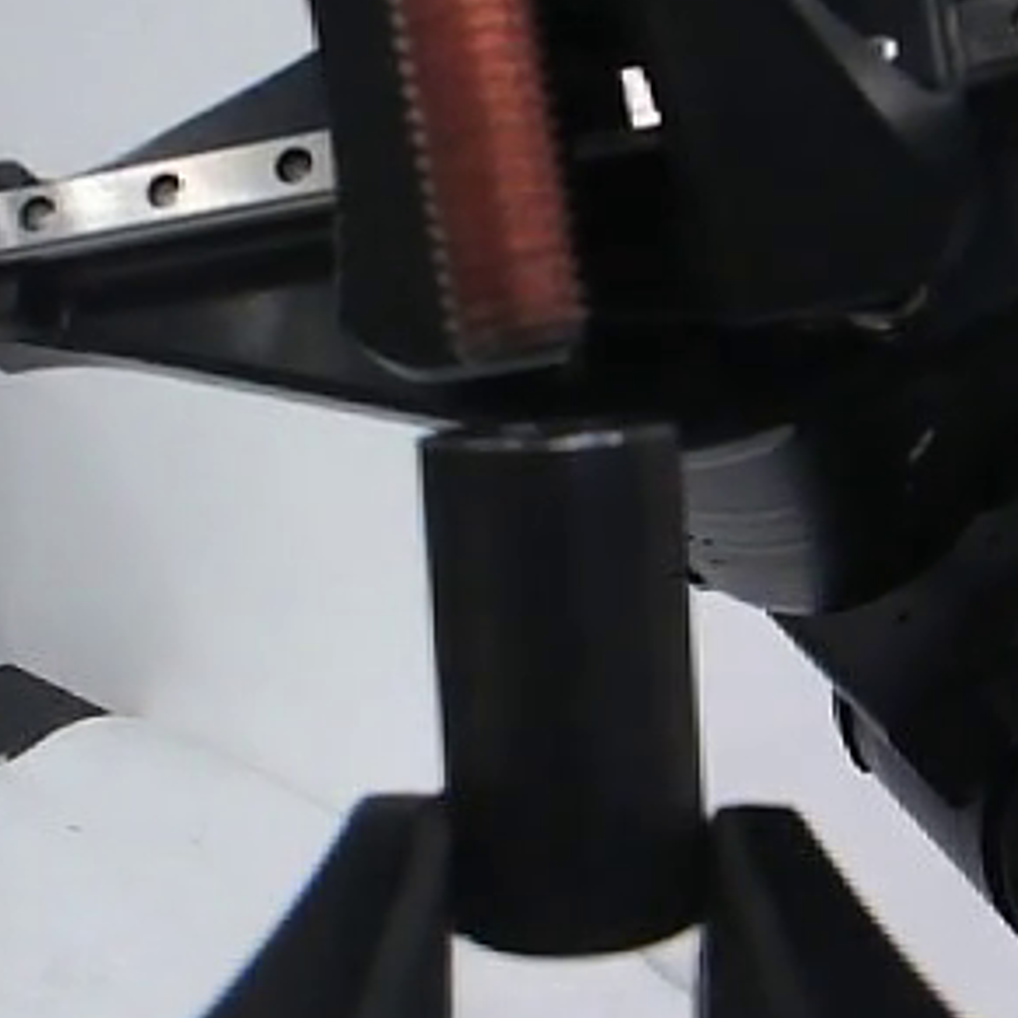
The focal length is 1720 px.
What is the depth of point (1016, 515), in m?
0.26
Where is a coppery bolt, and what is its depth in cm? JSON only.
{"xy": [470, 85], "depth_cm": 11.5}
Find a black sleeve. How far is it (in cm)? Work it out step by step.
Position in the image: (557, 627)
Opposite edges: (549, 438), (584, 955)
Size in pixels = √((584 − 549)² + (955 − 438)²) = 518 px
Actual size ≈ 3.3 cm
Depth = focal length × actual size / size in pixels = 1720 × 3.3 / 518 = 11.0 cm
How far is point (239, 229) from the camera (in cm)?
18.1
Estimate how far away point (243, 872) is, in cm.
74.2
